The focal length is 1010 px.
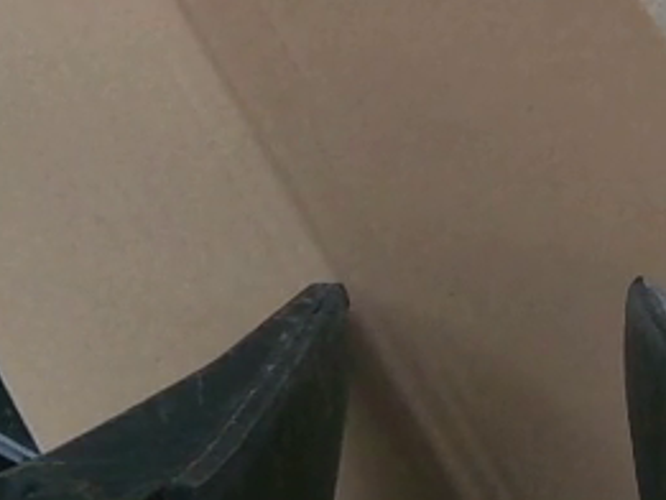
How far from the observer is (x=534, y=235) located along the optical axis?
0.17m

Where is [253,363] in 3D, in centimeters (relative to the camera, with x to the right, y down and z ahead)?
(-0.8, 1.2, 11.5)

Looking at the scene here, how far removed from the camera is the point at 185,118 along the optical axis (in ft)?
0.53

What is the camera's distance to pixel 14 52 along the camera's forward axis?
167 millimetres

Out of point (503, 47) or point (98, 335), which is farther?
point (503, 47)

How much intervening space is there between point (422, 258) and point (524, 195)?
0.98 inches

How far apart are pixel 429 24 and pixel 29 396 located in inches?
3.62

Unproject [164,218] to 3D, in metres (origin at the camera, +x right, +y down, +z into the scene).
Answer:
(-0.025, -0.005, 0.161)

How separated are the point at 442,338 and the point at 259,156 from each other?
0.04 meters

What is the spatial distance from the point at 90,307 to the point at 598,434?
0.08 m

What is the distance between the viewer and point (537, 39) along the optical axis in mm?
192

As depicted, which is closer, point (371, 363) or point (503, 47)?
point (371, 363)

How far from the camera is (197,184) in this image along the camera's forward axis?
0.528 feet

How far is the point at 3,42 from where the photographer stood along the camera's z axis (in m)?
0.17

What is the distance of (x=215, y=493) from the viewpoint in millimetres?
85

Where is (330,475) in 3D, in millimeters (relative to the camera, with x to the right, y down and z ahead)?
(0, 30, 138)

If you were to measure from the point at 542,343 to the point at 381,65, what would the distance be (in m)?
0.06

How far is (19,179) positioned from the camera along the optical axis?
16.4 centimetres

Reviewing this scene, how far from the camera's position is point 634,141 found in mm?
189
